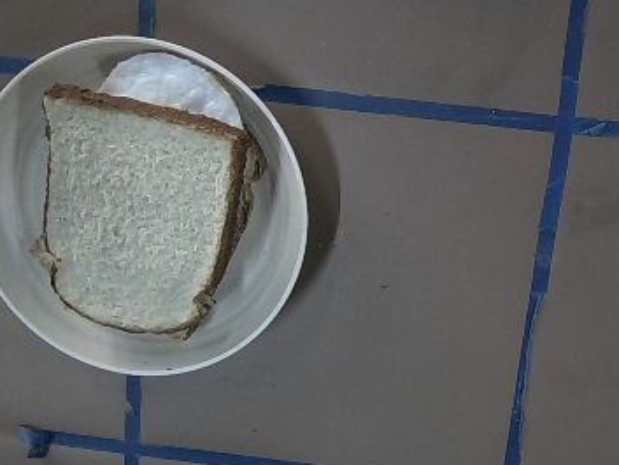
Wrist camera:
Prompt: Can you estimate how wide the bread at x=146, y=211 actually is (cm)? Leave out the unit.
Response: 11.1

